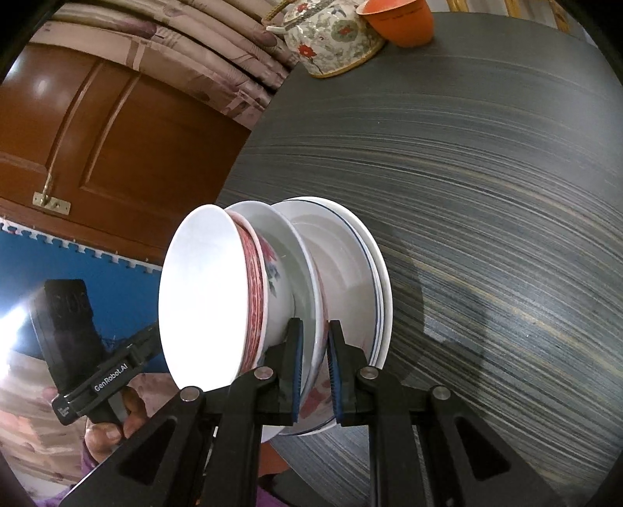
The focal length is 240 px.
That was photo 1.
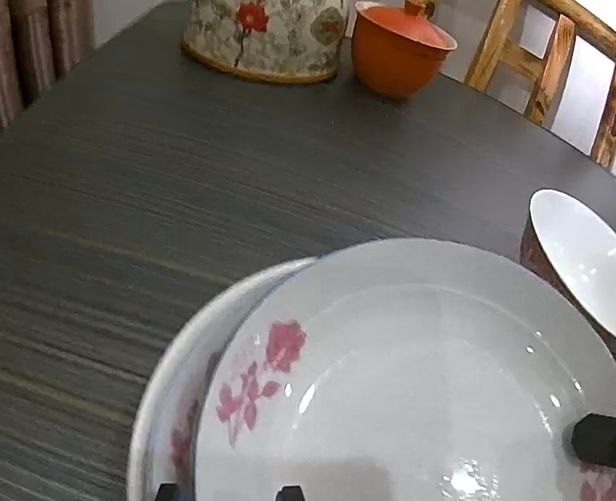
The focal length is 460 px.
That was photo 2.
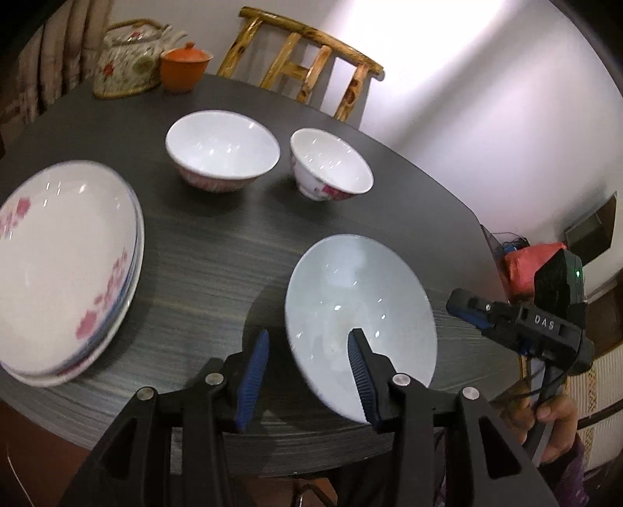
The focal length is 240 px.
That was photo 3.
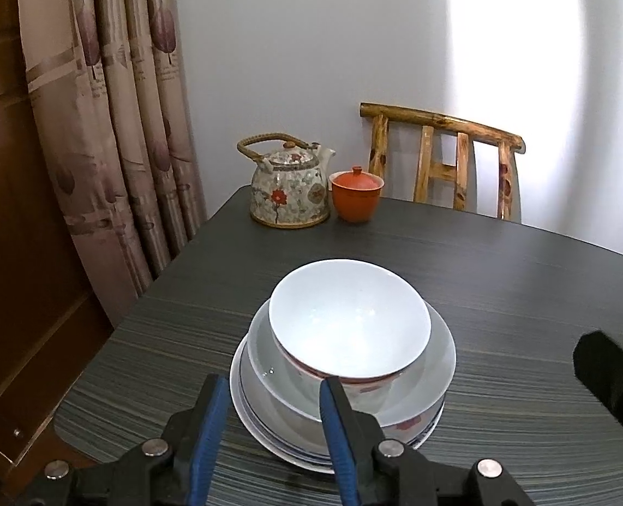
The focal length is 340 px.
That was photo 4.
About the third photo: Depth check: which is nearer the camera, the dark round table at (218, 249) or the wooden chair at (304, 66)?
dark round table
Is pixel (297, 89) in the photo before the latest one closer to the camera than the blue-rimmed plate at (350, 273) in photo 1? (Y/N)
N
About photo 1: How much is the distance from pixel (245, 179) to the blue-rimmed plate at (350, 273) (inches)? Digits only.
9.5
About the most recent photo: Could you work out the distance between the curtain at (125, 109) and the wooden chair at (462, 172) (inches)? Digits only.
31.2
